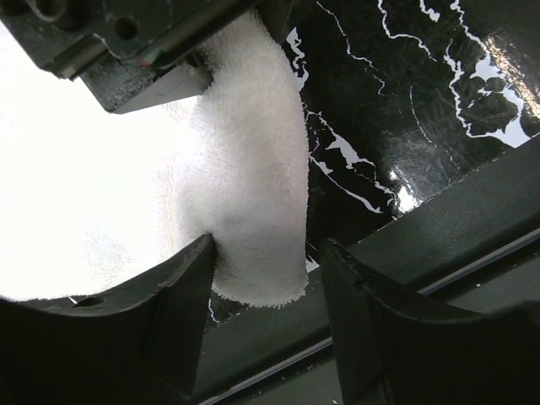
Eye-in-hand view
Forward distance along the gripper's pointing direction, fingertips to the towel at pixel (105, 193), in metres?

approx. 0.030 metres

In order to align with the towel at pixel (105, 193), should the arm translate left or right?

left

